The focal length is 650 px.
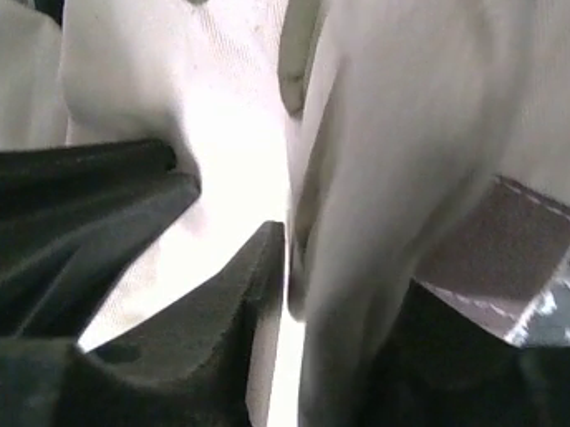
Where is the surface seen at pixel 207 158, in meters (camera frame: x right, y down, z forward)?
(-0.020, -0.015, 0.169)

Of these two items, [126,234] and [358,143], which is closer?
[358,143]

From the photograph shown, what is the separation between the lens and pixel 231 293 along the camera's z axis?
0.329 ft

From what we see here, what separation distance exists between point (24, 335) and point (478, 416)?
0.137m

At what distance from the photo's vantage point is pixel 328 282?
0.340ft

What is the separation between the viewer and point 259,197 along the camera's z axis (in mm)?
165

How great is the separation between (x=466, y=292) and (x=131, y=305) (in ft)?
0.411

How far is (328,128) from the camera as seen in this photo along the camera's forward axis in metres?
0.106

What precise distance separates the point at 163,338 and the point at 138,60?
0.315 ft

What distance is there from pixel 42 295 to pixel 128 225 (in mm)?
25

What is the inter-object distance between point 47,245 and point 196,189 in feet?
0.153

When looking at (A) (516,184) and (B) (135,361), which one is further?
(A) (516,184)

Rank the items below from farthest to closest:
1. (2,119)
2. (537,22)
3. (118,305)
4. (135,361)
(118,305) > (2,119) > (537,22) > (135,361)

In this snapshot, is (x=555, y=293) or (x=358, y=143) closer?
(x=358, y=143)

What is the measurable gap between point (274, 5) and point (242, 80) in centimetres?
2.4

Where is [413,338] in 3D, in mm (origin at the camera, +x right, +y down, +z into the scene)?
(16, 16, 82)

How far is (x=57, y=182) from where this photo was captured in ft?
0.520

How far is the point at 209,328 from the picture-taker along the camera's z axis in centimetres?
8.7

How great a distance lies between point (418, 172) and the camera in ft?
0.318

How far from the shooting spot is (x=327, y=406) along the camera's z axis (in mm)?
102

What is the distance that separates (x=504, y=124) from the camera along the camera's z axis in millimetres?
96

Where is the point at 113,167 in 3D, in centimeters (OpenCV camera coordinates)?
(-4.3, -1.2, 16.7)

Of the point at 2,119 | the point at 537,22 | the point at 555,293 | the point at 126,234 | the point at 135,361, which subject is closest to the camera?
the point at 135,361
